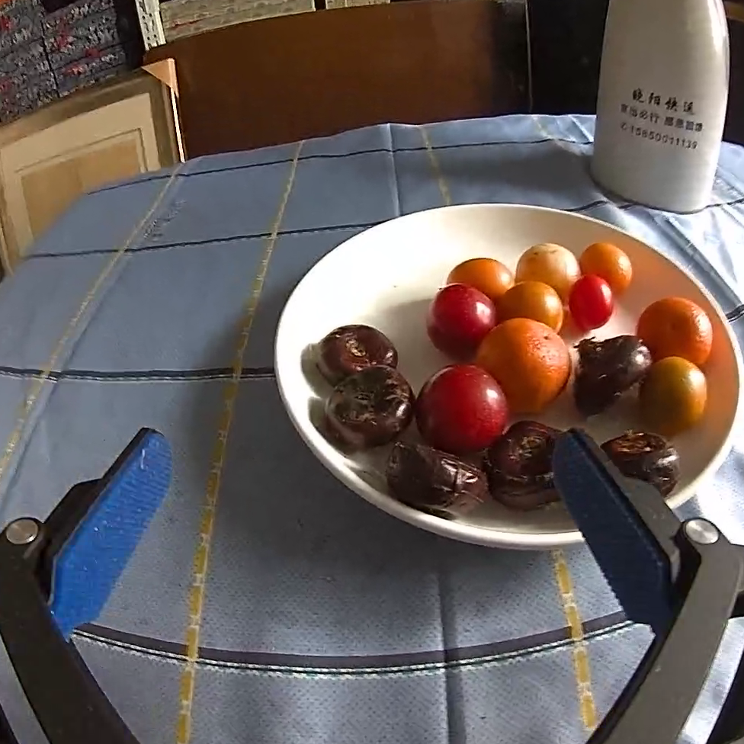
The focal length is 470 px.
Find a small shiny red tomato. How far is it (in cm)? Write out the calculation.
Location: (459, 315)
Edge pixels: (437, 348), (479, 291)
Span in pixels = sqrt((479 - 437)^2 + (348 - 291)^2) = 71 px
Real span: about 3.7 cm
Depth = focal length * real span / span in pixels = 470 * 3.7 / 71 = 24.5 cm
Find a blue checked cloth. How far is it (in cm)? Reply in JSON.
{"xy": [370, 652], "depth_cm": 14.6}
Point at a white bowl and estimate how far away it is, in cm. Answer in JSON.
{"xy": [383, 277], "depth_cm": 31.0}
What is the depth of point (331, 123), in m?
1.104
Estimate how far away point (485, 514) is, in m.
0.168
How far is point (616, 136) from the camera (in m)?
0.383
